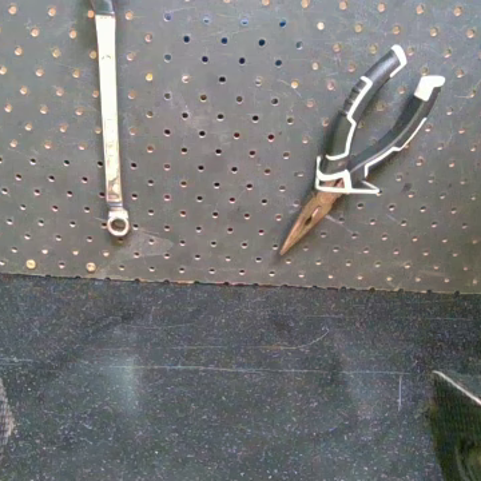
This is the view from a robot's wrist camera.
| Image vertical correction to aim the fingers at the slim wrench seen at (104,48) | up |
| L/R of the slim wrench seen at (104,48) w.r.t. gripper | left |
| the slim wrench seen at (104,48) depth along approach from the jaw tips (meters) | 0.240 |
